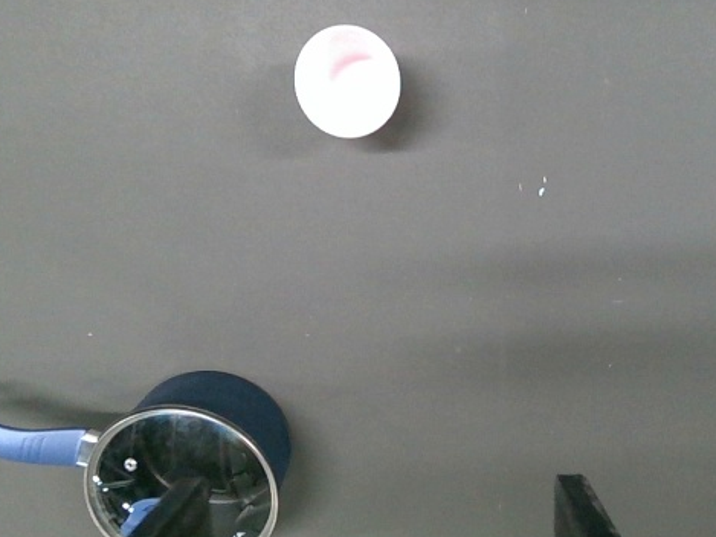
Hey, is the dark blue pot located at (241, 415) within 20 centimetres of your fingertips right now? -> nope
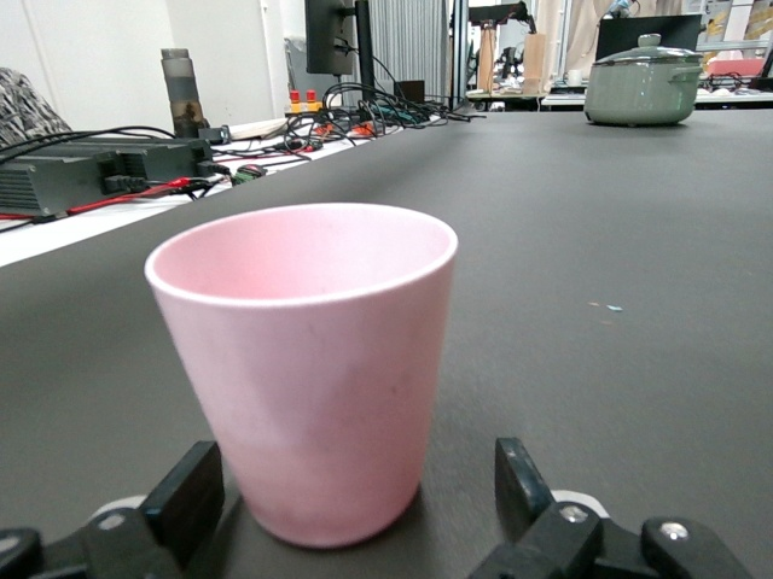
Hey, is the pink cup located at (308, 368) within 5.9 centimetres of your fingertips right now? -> nope
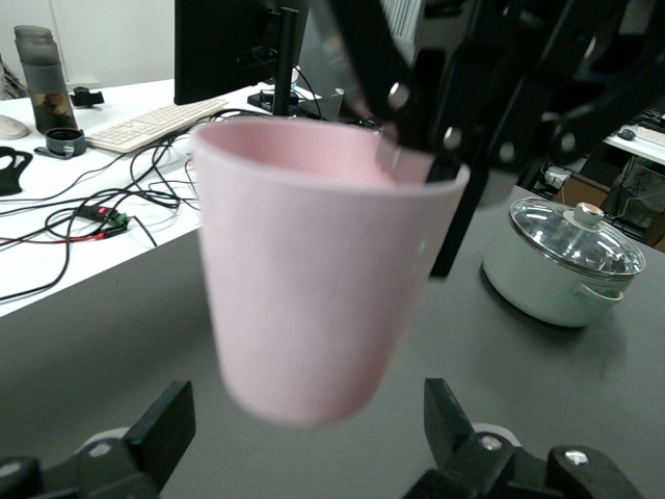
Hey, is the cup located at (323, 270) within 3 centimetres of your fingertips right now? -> nope
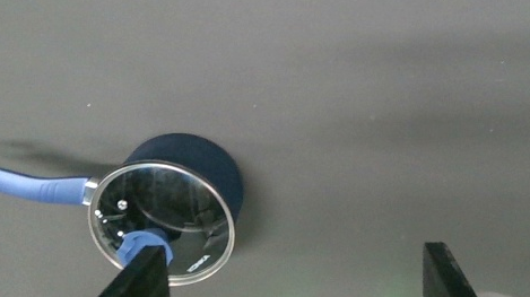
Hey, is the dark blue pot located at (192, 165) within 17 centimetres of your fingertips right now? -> nope
